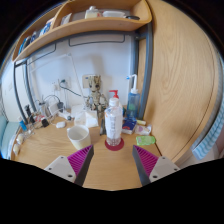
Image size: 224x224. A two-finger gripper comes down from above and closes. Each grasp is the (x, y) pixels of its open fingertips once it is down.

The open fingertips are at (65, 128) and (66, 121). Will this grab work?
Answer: No

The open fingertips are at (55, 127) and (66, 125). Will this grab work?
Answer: Yes

